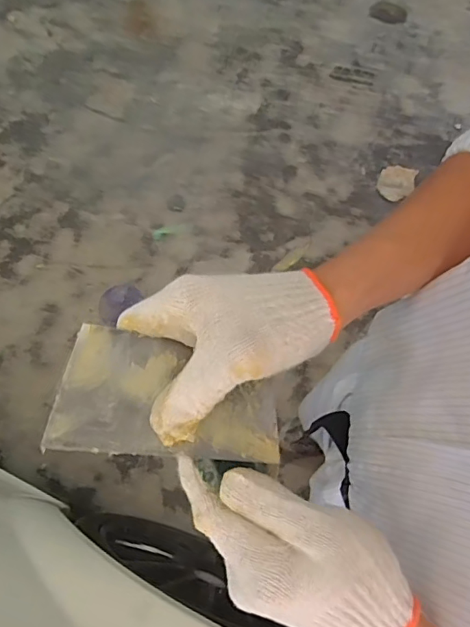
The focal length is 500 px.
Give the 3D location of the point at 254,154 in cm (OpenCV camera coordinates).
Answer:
(6.7, -53.6, 169.7)

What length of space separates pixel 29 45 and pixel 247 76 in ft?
2.65

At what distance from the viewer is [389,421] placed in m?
0.39

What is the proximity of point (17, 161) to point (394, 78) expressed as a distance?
4.424 feet

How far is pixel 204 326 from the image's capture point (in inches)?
11.51

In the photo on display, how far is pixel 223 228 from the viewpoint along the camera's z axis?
1.63m

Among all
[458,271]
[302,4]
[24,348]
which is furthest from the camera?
[302,4]

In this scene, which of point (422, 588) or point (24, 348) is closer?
point (422, 588)

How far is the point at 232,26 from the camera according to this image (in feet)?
6.16

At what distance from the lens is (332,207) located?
164.2 centimetres

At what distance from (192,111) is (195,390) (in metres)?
1.66

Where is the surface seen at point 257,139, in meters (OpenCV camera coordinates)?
(0.077, -0.594, 1.718)

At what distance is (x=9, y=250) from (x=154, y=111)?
688mm

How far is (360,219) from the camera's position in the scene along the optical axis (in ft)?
5.34

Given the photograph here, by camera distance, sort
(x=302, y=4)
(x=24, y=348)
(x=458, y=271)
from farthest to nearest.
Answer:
1. (x=302, y=4)
2. (x=24, y=348)
3. (x=458, y=271)

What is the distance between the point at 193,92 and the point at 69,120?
0.45 meters

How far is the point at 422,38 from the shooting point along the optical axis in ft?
6.07

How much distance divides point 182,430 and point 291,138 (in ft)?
5.22

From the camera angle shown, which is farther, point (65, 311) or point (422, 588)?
point (65, 311)

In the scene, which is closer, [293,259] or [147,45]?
[293,259]

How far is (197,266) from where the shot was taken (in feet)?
5.19

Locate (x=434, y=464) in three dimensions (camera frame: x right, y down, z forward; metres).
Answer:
(0.130, 0.098, 0.326)

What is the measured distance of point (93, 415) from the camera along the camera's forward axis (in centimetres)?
27.9
